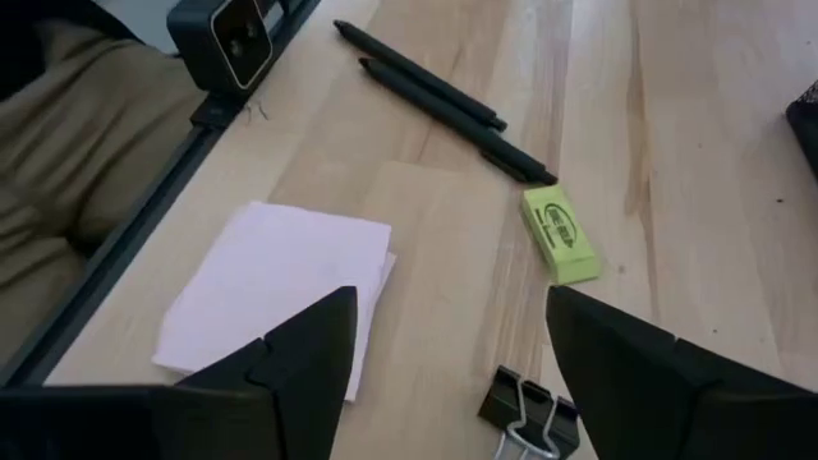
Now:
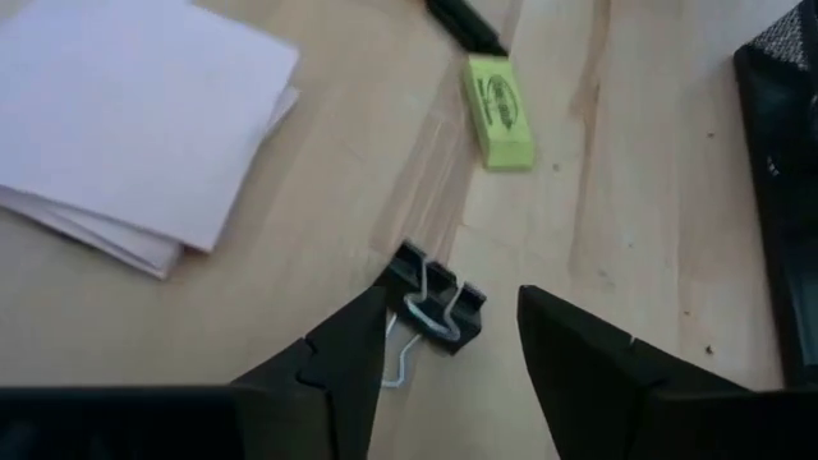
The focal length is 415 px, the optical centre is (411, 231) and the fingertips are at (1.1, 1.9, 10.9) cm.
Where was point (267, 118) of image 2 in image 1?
[377, 282]
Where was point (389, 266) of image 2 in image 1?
[490, 392]
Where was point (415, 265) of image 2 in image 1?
[513, 387]
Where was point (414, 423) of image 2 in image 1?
out of view
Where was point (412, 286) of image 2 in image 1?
[512, 411]
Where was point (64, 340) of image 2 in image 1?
out of view
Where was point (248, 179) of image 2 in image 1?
[371, 335]
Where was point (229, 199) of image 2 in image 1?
[362, 357]
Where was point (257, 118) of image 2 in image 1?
[371, 287]
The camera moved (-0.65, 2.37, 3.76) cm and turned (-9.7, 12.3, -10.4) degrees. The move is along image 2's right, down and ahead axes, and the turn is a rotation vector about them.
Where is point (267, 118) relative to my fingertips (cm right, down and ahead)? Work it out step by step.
In image 1: (377, 282)
Lens distortion: small
Without the rotation = (377, 282) rotated by (9.7, -12.3, 10.4) degrees = (282, 197)
Disparity in y = 197 − 118 = 79 px
Pixels from centre = 197 − 231 = -34 px
Depth = (focal length × move down − pixels from centre × move ahead) / disparity = (415 × 2.37 − (-34) × 3.76) / 79 = (983.55 − (-127.84)) / 79 = 1111.39 / 79 = 14.1 cm
Right of the camera = (x − centre x) × depth / focal length = (267 − 411) × 14.1 / 415 = -4.9 cm
Down from the camera = (y − centre y) × depth / focal length = (118 − 231) × 14.1 / 415 = -3.8 cm
Offset = (right, down, depth) − fingertips = (-4.9, -3.8, 14.1) − (1.1, 1.9, 10.9) = (-6.0, -5.7, 3.2) cm
Would the fingertips close on that exact spot? no
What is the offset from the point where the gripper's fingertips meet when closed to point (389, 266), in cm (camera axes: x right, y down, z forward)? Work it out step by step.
In image 1: (490, 392)
Lens distortion: small
Without the rotation = (490, 392) rotated by (9.7, -12.3, 10.4) degrees = (376, 317)
Disparity in y = 317 − 266 = 51 px
Pixels from centre = 317 − 231 = 86 px
Depth = (focal length × move down − pixels from centre × move ahead) / disparity = (415 × 2.37 − 86 × 3.76) / 51 = (983.55 − 323.36) / 51 = 660.19 / 51 = 12.9 cm
Right of the camera = (x − centre x) × depth / focal length = (389 − 411) × 12.9 / 415 = -0.7 cm
Down from the camera = (y − centre y) × depth / focal length = (266 − 231) × 12.9 / 415 = 1.1 cm
Offset = (right, down, depth) − fingertips = (-0.7, 1.1, 12.9) − (1.1, 1.9, 10.9) = (-1.8, -0.8, 2.0) cm
Would the fingertips close on that exact spot? no
